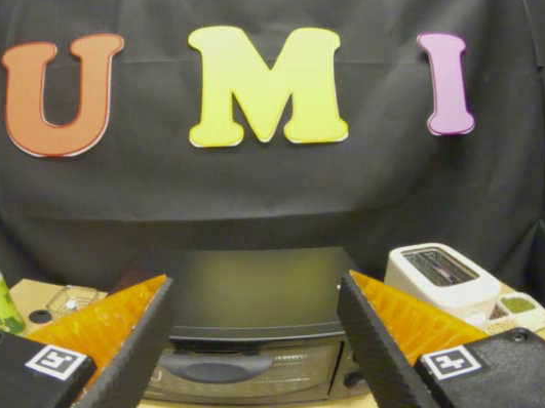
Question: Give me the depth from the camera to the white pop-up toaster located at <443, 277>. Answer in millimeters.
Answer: It's roughly 442 millimeters from the lens.

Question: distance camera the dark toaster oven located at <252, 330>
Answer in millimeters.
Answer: Looks like 315 millimeters.

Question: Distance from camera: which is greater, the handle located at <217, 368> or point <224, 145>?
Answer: Point <224, 145> is the more distant one.

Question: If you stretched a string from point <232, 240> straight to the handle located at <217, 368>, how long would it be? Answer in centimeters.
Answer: 42.7 centimeters

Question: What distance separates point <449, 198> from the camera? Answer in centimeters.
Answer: Approximately 78.9 centimeters.

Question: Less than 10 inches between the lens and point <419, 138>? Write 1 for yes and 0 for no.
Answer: 0

